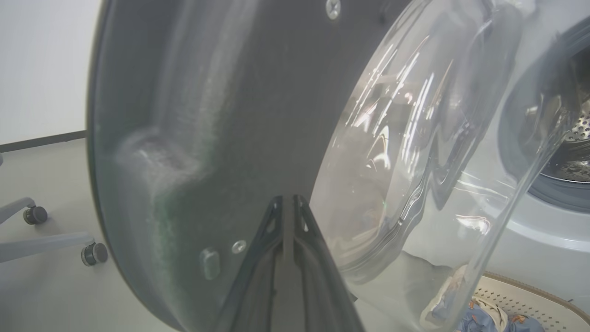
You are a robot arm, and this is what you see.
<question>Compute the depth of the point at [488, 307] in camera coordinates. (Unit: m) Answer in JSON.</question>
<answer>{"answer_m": 0.444}</answer>
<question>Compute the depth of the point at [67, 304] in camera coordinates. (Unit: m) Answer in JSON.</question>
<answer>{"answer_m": 0.595}</answer>
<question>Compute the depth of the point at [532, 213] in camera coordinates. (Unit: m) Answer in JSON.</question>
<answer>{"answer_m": 0.417}</answer>
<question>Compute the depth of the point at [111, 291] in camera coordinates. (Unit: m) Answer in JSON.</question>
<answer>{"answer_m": 0.624}</answer>
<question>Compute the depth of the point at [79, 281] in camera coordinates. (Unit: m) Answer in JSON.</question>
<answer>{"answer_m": 0.653}</answer>
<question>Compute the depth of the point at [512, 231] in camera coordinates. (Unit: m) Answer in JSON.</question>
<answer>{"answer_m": 0.443}</answer>
